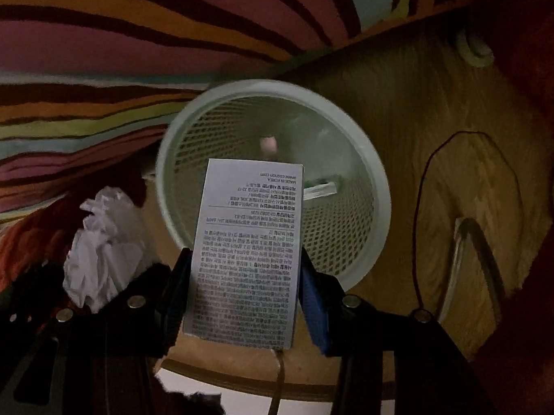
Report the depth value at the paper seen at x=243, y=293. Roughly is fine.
about 93mm

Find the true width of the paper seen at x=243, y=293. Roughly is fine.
about 44mm

